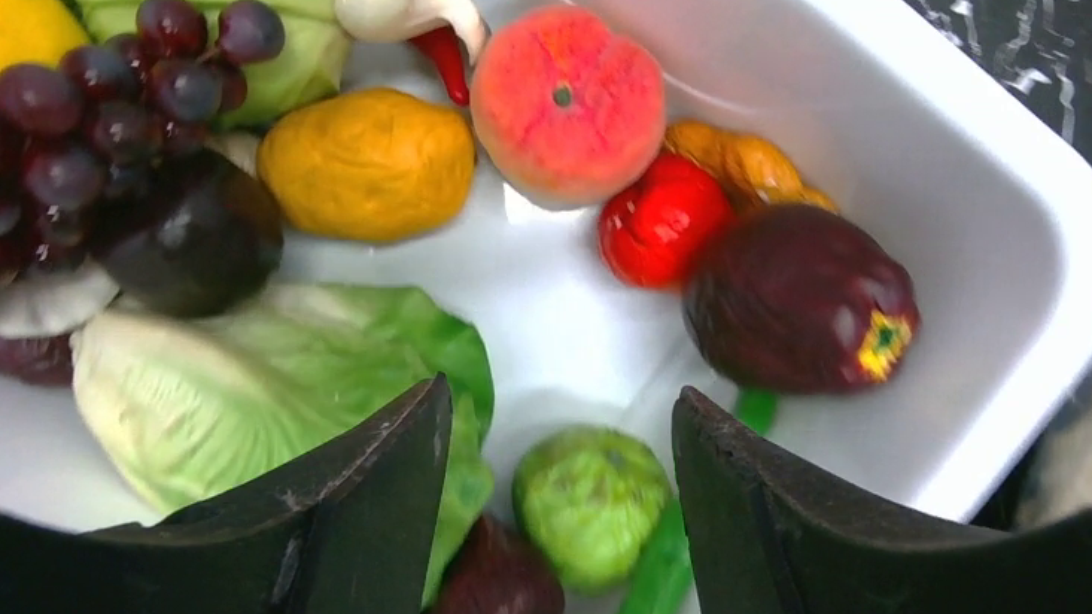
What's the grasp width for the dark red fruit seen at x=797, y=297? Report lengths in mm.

Somewhere near 79 millimetres.

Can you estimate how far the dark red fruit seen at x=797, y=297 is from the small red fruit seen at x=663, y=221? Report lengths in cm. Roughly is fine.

It comes to 7 centimetres.

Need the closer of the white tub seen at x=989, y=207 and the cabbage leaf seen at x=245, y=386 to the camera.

It looks like the white tub is nearer.

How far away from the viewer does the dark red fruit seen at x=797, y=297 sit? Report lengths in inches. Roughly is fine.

Roughly 8 inches from the viewpoint.

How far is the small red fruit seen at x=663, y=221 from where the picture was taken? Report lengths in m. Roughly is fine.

The camera is 0.26 metres from the small red fruit seen at x=663, y=221.

